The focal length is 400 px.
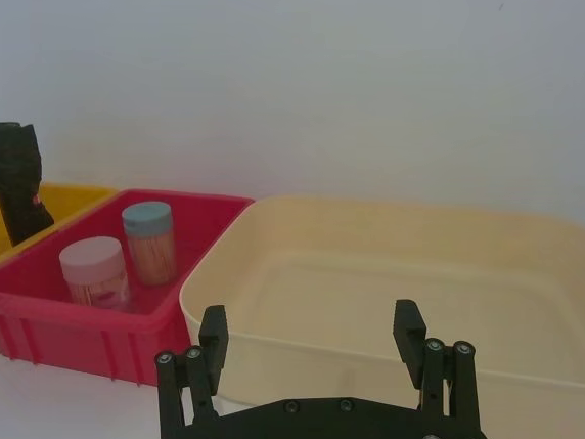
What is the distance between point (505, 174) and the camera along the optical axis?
45.4 cm

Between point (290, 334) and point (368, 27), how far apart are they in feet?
1.085

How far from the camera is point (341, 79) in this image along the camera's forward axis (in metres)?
0.460

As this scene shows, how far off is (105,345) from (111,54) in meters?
0.389

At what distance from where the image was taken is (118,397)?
322 mm

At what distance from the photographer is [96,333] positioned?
1.022 feet

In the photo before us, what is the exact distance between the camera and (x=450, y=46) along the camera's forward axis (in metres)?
0.418

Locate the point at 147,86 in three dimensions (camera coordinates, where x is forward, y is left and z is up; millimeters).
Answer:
(531, 192, 176)

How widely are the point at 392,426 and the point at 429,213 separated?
15.03 inches

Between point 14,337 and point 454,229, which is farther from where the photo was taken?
point 454,229

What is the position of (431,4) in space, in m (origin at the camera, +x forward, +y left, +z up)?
(0.407, -0.141, 0.218)

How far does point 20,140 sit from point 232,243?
0.252 metres

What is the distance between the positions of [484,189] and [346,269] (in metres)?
0.187

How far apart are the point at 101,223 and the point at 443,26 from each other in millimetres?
429

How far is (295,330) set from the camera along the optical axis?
0.389 m

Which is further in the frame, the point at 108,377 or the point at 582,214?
the point at 582,214

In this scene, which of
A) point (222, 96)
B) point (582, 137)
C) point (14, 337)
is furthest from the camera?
point (222, 96)

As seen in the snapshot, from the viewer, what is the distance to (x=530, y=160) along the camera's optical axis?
1.452 ft

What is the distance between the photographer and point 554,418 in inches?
9.35

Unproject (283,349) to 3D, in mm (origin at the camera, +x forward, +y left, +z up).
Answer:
(248, 5, -81)

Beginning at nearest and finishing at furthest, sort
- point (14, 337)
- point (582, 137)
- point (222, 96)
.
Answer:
point (14, 337) < point (582, 137) < point (222, 96)

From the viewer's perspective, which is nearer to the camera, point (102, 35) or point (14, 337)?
point (14, 337)

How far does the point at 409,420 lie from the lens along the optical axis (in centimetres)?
10.6
